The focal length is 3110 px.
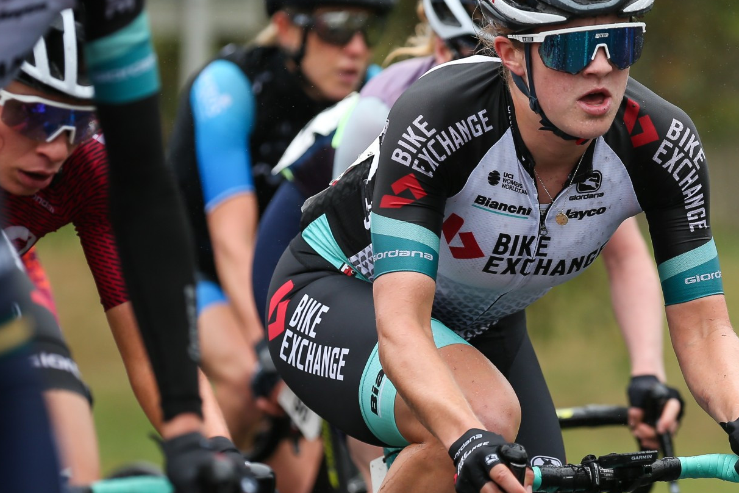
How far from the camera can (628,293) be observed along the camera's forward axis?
1010 cm

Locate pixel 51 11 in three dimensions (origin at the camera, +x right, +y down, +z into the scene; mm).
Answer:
(-646, -477, 6350)

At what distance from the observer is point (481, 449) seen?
6.38 metres

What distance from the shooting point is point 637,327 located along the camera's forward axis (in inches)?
391

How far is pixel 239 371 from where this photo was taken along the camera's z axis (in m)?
12.2

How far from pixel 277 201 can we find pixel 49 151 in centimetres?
330

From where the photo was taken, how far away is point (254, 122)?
12.5 meters

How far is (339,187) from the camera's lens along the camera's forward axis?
28.3ft

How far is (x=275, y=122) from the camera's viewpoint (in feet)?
41.2

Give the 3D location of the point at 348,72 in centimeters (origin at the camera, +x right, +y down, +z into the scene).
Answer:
(-9, -71, 1264)

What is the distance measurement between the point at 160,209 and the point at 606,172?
2046mm

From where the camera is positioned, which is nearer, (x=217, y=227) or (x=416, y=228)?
(x=416, y=228)

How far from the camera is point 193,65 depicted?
22.2 meters

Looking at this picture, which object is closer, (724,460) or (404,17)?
(724,460)

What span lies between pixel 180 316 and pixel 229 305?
678 centimetres

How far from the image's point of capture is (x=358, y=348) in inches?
310

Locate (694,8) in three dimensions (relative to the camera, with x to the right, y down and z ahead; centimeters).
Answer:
(247, -181, 2366)

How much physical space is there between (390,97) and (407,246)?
281 cm

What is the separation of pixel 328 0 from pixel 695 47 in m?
11.8

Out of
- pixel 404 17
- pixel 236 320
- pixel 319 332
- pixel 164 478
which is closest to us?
pixel 164 478

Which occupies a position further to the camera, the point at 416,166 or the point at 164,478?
the point at 416,166

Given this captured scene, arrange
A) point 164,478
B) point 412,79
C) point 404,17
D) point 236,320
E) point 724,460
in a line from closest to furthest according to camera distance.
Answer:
point 164,478
point 724,460
point 412,79
point 236,320
point 404,17

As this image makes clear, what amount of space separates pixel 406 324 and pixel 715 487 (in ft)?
74.1
